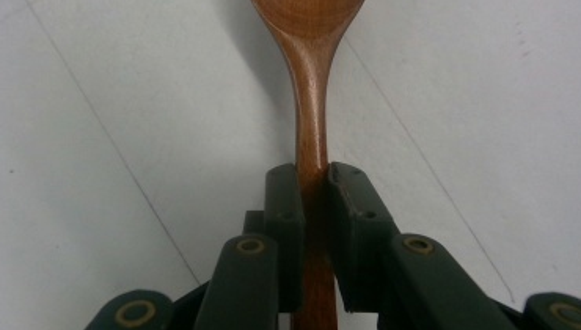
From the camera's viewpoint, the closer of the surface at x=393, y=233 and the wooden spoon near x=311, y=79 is the surface at x=393, y=233.
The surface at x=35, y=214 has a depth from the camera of 0.122 meters.
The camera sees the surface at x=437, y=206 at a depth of 0.132 meters.
